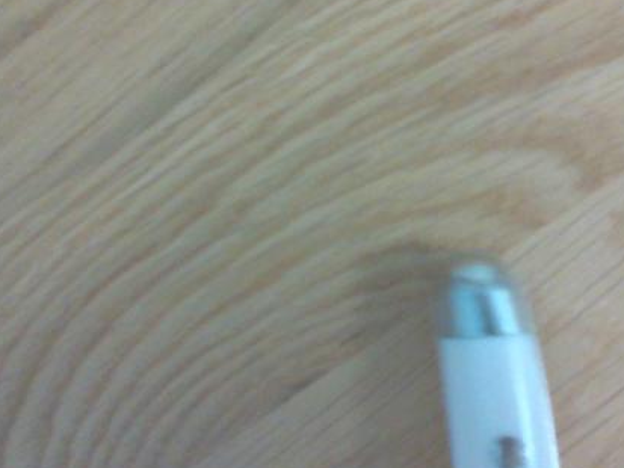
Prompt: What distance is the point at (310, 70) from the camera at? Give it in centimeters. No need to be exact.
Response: ~15 centimeters

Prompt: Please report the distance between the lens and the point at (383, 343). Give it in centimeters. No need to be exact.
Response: ~15 centimeters

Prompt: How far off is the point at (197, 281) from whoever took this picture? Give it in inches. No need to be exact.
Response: ~6 inches

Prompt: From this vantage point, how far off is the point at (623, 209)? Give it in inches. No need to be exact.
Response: ~6 inches

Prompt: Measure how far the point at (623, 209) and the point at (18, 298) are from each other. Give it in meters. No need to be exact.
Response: ~0.10 meters

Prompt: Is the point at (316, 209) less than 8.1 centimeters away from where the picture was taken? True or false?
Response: false

